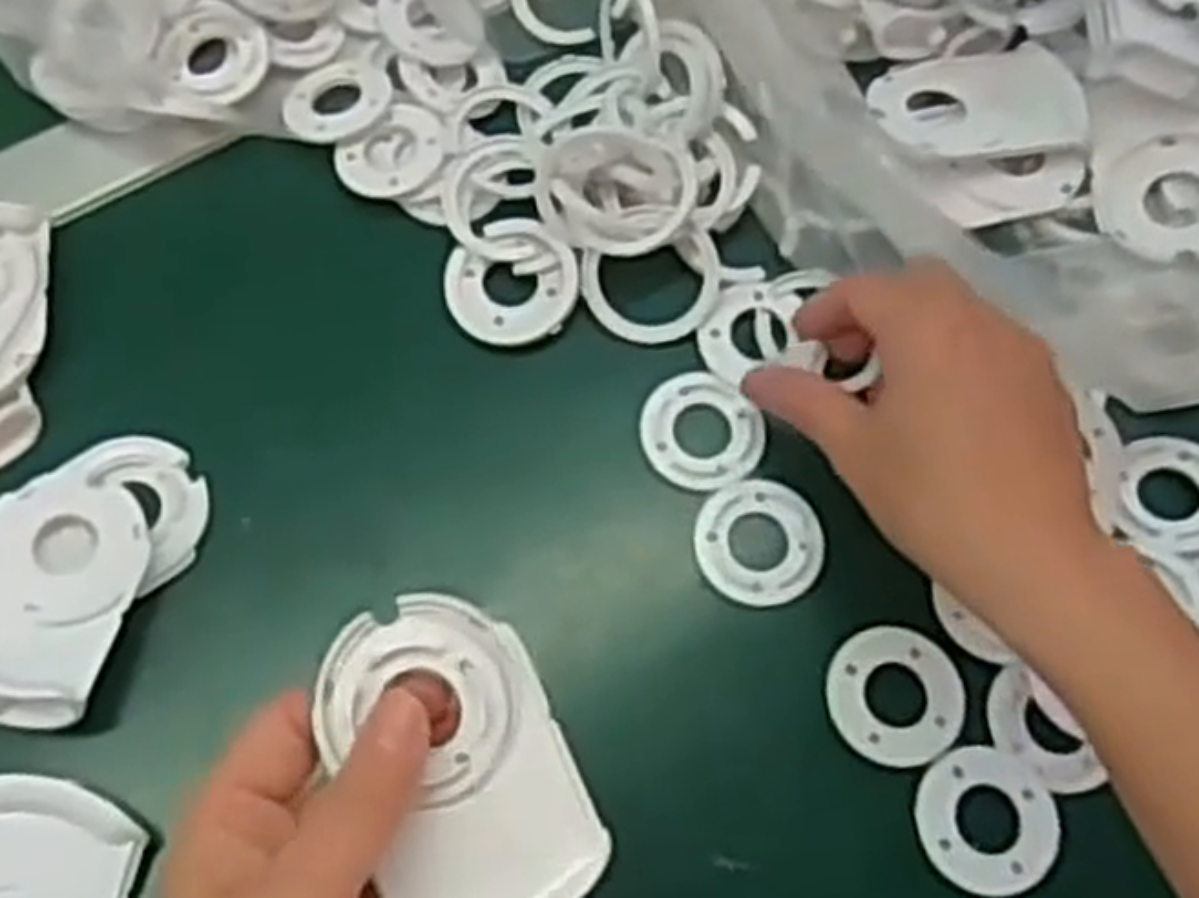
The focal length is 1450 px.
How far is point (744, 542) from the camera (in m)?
0.509
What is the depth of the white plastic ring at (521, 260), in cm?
55.2
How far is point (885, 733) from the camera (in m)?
0.484
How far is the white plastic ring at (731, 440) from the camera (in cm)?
53.0
